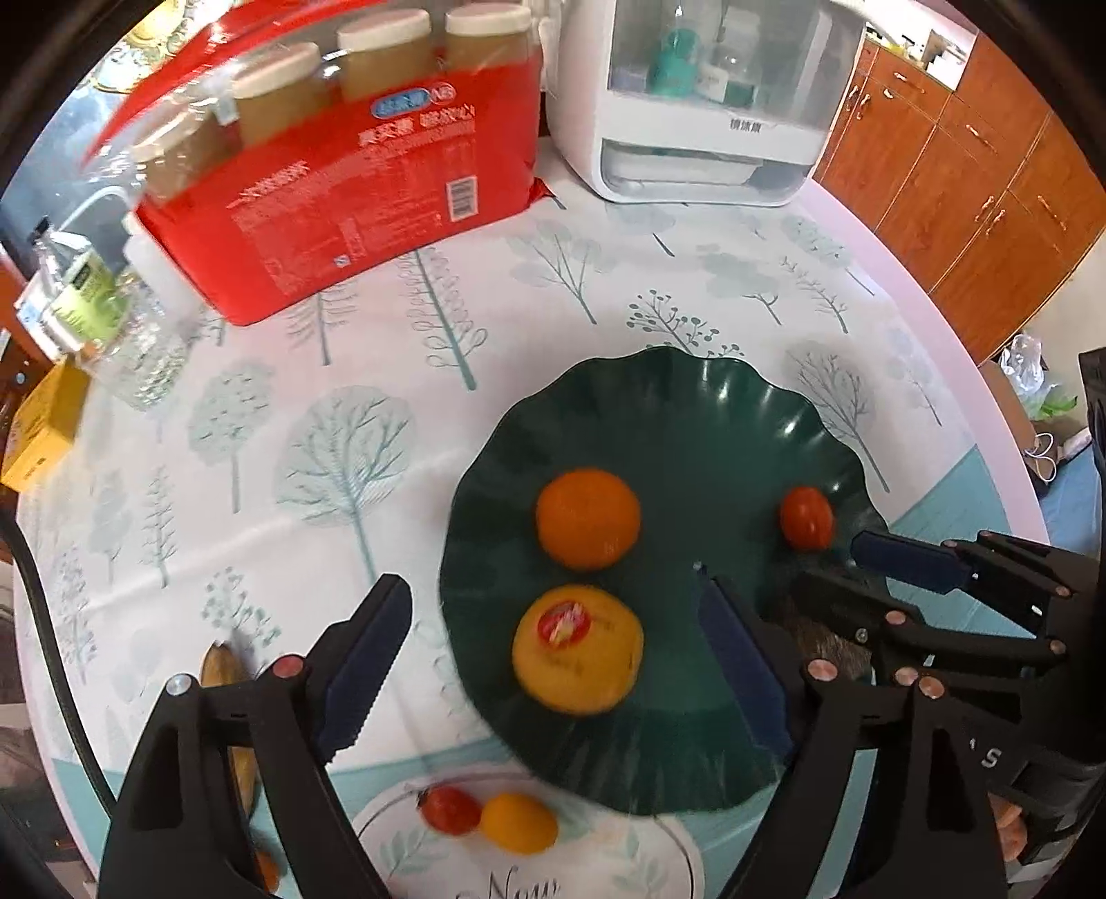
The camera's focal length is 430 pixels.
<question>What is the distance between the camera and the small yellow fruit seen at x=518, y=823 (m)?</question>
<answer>0.138 m</answer>
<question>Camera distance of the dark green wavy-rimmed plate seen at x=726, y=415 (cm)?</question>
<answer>22.7 cm</answer>
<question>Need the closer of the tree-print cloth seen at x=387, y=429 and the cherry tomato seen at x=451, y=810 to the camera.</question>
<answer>The cherry tomato</answer>
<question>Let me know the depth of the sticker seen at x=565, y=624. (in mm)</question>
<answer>148 mm</answer>
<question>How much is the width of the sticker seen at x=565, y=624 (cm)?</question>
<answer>1.9 cm</answer>
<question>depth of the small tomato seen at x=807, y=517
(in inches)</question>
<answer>7.5 in</answer>
